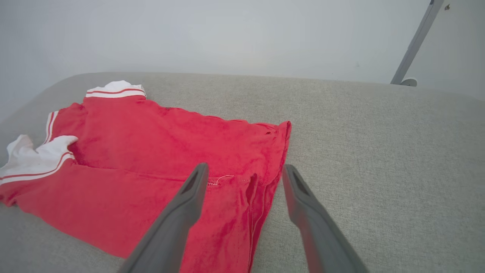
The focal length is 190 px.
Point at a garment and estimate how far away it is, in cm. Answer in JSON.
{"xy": [151, 151], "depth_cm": 27.0}
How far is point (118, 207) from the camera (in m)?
0.220
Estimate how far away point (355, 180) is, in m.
0.221
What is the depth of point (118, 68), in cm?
69.3
